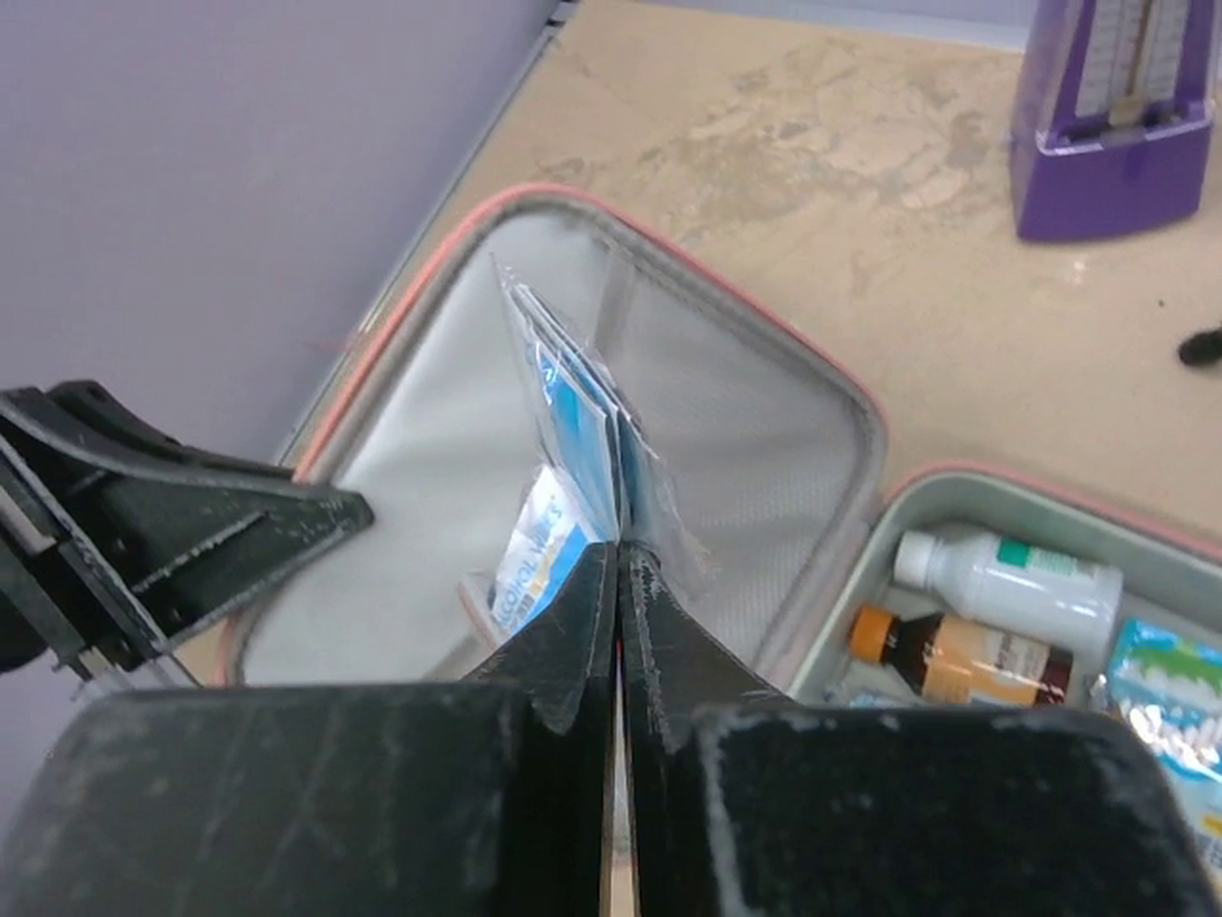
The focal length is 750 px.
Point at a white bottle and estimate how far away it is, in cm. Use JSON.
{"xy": [1007, 583], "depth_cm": 36.1}
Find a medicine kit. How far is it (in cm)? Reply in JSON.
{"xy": [766, 438], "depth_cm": 32.5}
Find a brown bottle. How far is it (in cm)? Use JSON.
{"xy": [951, 660], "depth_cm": 35.9}
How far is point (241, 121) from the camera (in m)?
0.570
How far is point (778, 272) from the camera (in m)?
0.523
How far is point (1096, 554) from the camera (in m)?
0.353
